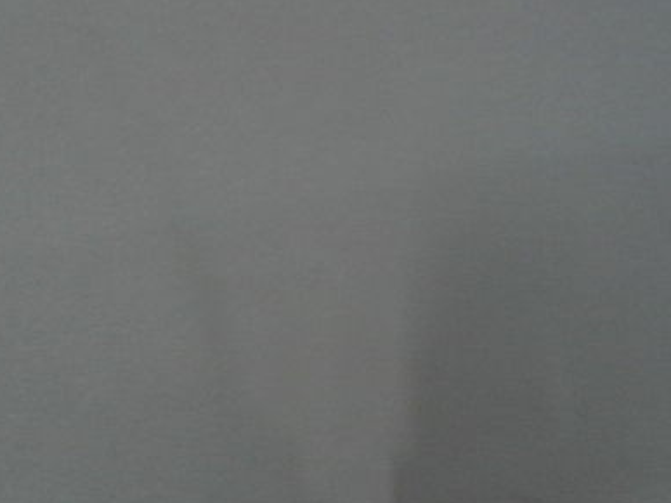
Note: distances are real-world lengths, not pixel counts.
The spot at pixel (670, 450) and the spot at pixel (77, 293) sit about 0.144 m from each other.
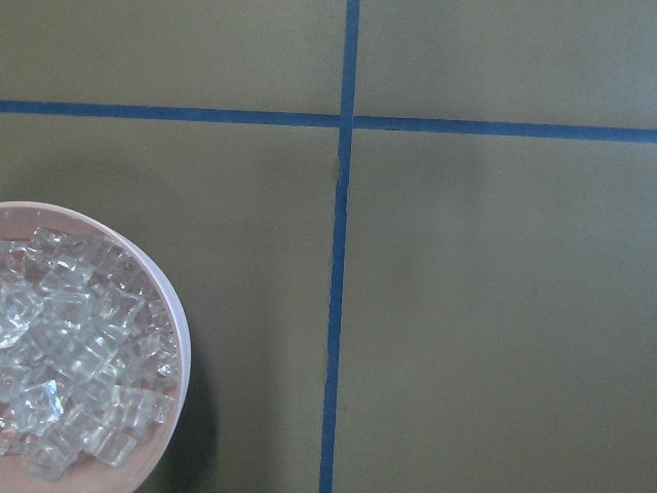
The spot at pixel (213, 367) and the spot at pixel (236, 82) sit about 0.227 m from each other.
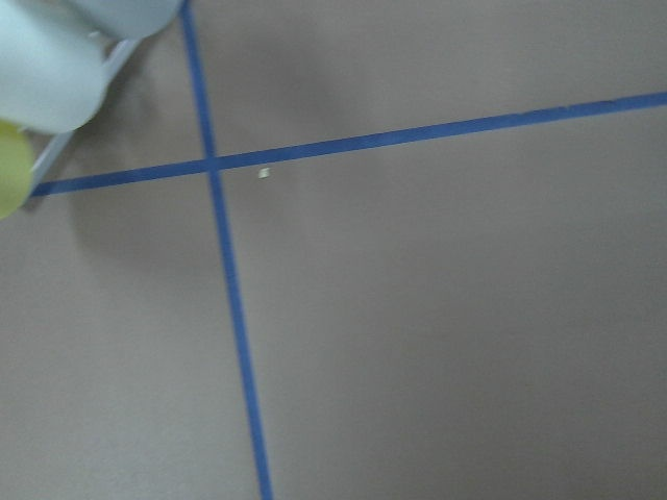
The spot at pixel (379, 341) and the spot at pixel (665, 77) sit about 0.287 m from each other.
